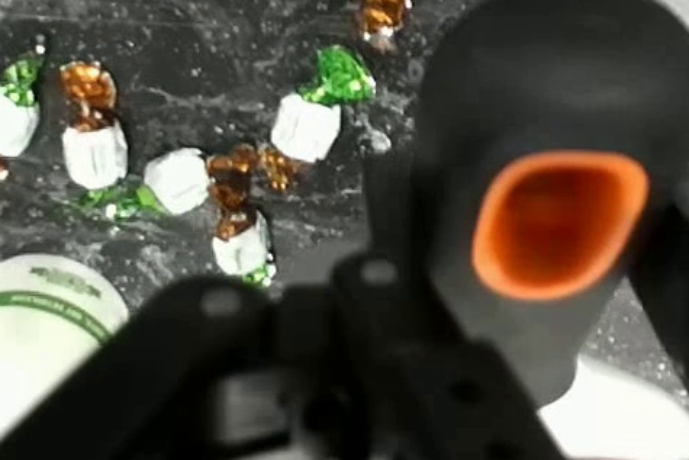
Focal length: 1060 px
Question: Before I do anything, I need to know how wide the orange-lined hollow at 559,225 is.
(A) 22 mm (B) 6 mm (C) 3 mm (D) 12 mm
Answer: (A)

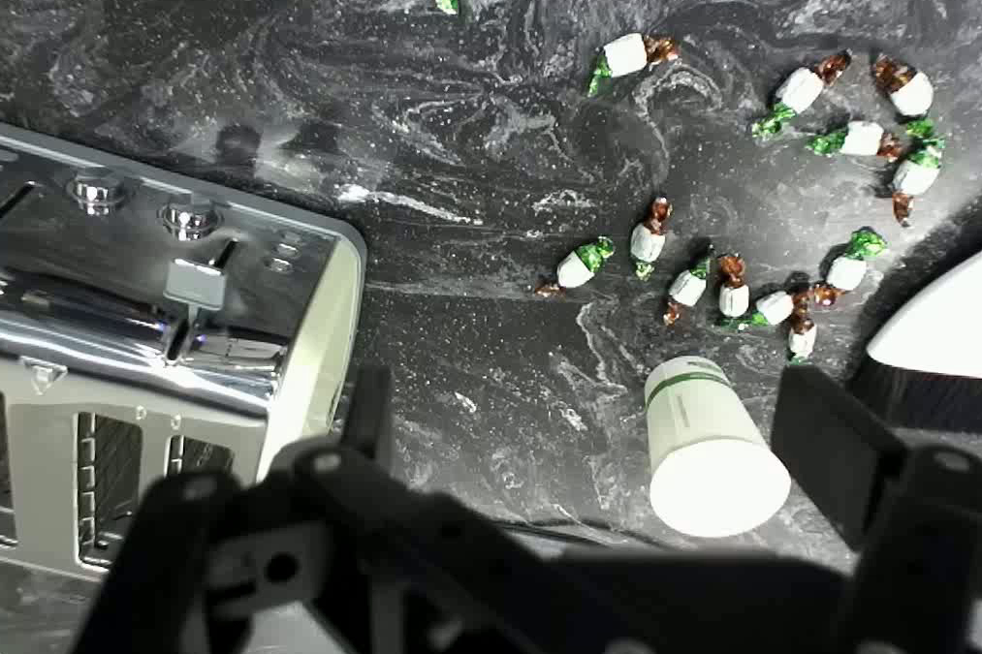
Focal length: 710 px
Question: Before I do anything, I need to know how wide the white paper cup at 693,427 is.
(A) 41 mm (B) 82 mm
Answer: (B)

